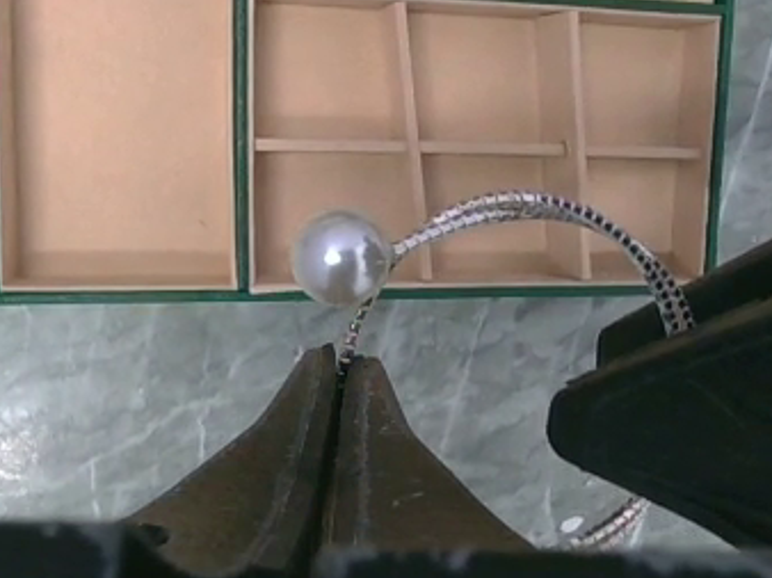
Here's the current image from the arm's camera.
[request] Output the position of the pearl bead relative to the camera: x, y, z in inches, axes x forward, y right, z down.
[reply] (5.1, -0.2, -0.1)
